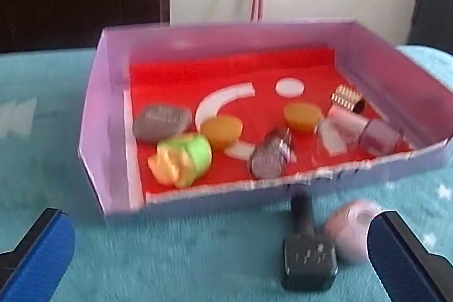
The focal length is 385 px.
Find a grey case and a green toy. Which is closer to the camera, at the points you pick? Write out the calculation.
Grey case: pixel (162, 120), depth ≈ 34.0 cm
Green toy: pixel (182, 158), depth ≈ 27.2 cm
Depths: 27.2 < 34.0
Closer to the camera: green toy
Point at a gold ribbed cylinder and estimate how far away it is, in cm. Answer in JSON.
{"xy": [346, 100], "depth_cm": 37.4}
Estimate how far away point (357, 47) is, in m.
0.46
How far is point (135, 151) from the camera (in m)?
0.33
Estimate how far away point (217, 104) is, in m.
0.40
